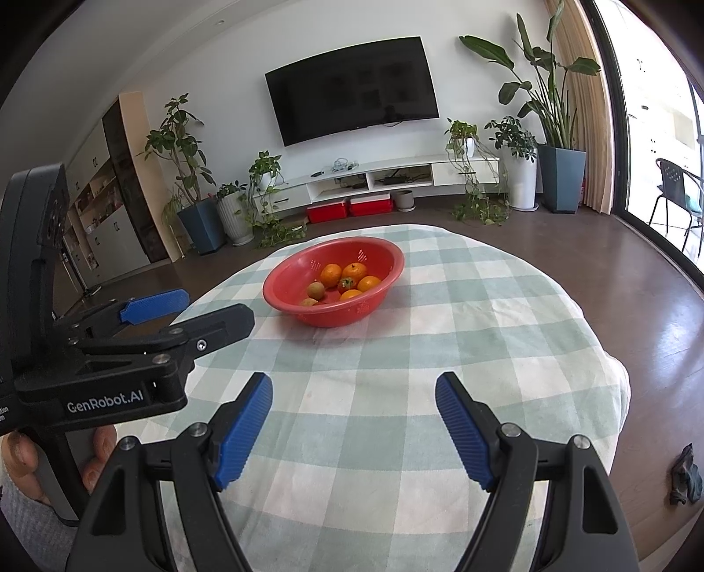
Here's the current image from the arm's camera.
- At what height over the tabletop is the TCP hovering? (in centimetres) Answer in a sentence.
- To bring its tips level with the tabletop, the hand must descend 11.2cm.
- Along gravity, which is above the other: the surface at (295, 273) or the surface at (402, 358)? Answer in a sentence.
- The one that's higher is the surface at (295, 273).
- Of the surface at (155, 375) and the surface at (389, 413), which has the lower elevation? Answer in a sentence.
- The one that's lower is the surface at (389, 413).
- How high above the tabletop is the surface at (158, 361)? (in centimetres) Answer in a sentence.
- Relative to the tabletop, the height of the surface at (158, 361) is 17.2cm.
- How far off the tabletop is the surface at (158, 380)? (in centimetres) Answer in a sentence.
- Measured up from the tabletop, the surface at (158, 380) is at 16.8cm.
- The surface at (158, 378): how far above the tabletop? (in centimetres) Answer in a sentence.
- Measured up from the tabletop, the surface at (158, 378) is at 16.9cm.
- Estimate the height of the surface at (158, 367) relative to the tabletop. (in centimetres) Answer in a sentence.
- The surface at (158, 367) is 17.1cm above the tabletop.
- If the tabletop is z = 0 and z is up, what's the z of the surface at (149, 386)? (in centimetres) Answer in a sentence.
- Measured up from the tabletop, the surface at (149, 386) is at 16.5cm.
